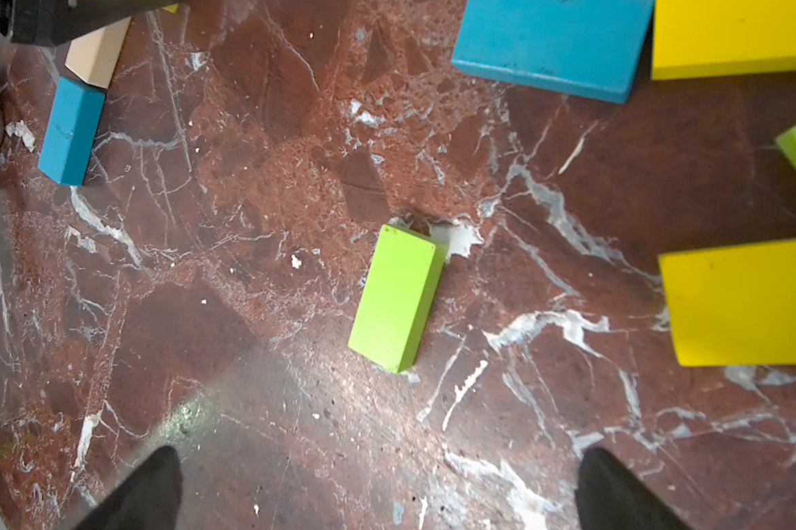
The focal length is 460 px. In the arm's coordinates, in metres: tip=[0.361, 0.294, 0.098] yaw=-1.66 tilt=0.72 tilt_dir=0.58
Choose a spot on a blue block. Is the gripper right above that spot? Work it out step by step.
Blue block: pixel (545, 36)
Where the gripper would land: (494, 365)
Offset right in the picture ≈ 0.024 m
Offset up in the picture ≈ 0.108 m
Picture right, in the arm's axes = (cos(yaw), sin(yaw)) = (cos(-1.66), sin(-1.66)) = (-0.089, -0.996)
Picture up, in the arm's axes = (-sin(yaw), cos(yaw)) = (0.996, -0.089)
Move = offset right × picture right + offset up × picture up = 0.024 × (-0.089, -0.996) + 0.108 × (0.996, -0.089) = (0.105, -0.034) m
Goal = tip + move = (0.361, 0.294) + (0.105, -0.034) = (0.466, 0.260) m
Distance to move = √(0.105² + (-0.034)²) = 0.110 m
Lined up (within 0.02 m)? 0.110 ≥ 0.02, so no
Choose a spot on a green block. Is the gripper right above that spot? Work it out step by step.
Green block: pixel (399, 284)
Where the gripper would land: (494, 365)
Offset right in the picture ≈ -0.033 m
Offset up in the picture ≈ 0.028 m
Picture right, in the arm's axes = (cos(yaw), sin(yaw)) = (cos(-1.66), sin(-1.66)) = (-0.089, -0.996)
Picture up, in the arm's axes = (-sin(yaw), cos(yaw)) = (0.996, -0.089)
Move = offset right × picture right + offset up × picture up = -0.033 × (-0.089, -0.996) + 0.028 × (0.996, -0.089) = (0.031, 0.030) m
Goal = tip + move = (0.361, 0.294) + (0.031, 0.030) = (0.392, 0.324) m
Distance to move = √(0.031² + 0.030²) = 0.043 m
Lined up (within 0.02 m)? 0.043 ≥ 0.02, so no
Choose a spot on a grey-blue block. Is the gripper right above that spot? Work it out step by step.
Grey-blue block: pixel (79, 102)
Where the gripper would land: (494, 365)
Offset right in the picture ≈ -0.250 m
Offset up in the picture ≈ 0.122 m
Picture right, in the arm's axes = (cos(yaw), sin(yaw)) = (cos(-1.66), sin(-1.66)) = (-0.089, -0.996)
Picture up, in the arm's axes = (-sin(yaw), cos(yaw)) = (0.996, -0.089)
Move = offset right × picture right + offset up × picture up = -0.250 × (-0.089, -0.996) + 0.122 × (0.996, -0.089) = (0.144, 0.238) m
Goal = tip + move = (0.361, 0.294) + (0.144, 0.238) = (0.505, 0.532) m
Distance to move = √(0.144² + 0.238²) = 0.278 m
Lined up (within 0.02 m)? 0.278 ≥ 0.02, so no
